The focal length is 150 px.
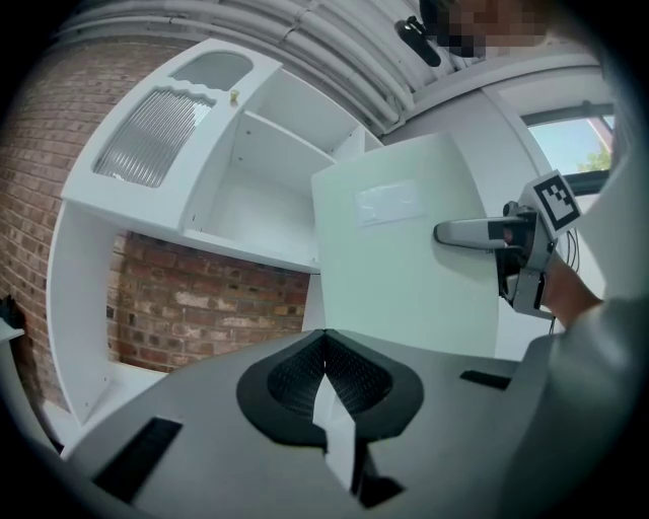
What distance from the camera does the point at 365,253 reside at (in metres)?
0.21

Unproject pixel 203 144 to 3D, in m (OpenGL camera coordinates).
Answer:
(-0.225, 0.212, -0.202)

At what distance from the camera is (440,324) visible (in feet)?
0.50

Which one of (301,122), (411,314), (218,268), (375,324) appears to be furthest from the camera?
(301,122)

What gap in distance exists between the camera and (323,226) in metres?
0.24

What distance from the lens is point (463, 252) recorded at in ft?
0.46

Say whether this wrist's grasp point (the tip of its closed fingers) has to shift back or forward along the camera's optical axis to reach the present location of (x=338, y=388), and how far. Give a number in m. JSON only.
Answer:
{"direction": "back", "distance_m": 0.027}

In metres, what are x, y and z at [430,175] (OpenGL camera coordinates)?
(0.137, 0.105, -0.160)

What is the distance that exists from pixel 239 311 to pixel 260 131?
59.3 cm

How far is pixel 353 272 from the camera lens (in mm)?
217

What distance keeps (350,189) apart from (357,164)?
1.60 inches

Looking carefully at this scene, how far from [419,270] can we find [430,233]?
0.05 m

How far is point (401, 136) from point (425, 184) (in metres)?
1.47

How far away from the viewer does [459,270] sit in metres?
0.14

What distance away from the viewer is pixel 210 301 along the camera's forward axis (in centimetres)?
46.0

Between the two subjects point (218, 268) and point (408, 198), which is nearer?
point (408, 198)

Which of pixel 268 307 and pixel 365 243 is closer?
pixel 365 243

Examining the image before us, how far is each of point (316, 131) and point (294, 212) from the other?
40.3 centimetres

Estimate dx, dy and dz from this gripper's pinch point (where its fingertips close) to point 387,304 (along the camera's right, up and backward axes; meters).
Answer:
(0.077, -0.009, -0.079)

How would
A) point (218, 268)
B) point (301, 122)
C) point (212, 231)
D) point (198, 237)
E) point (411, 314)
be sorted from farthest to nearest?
point (301, 122), point (218, 268), point (212, 231), point (198, 237), point (411, 314)

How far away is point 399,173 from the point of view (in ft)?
0.59

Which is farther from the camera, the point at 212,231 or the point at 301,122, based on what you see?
the point at 301,122

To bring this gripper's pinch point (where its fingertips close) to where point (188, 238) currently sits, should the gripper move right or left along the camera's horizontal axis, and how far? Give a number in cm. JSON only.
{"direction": "left", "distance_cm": 26.1}

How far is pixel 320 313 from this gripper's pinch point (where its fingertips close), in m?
0.42

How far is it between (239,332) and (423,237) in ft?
2.11

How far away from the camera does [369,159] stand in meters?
0.20

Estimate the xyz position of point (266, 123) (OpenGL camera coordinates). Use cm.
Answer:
(-14.3, 33.3, -29.3)
